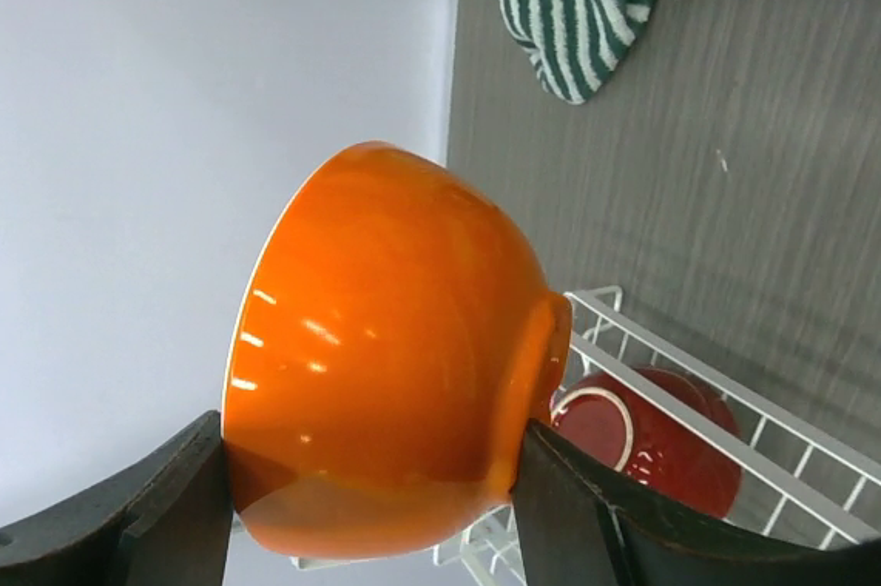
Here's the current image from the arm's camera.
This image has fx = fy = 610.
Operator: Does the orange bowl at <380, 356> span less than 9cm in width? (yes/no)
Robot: Yes.
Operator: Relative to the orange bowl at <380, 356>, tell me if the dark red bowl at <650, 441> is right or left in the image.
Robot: right
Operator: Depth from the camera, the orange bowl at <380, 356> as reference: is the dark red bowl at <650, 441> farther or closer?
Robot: farther
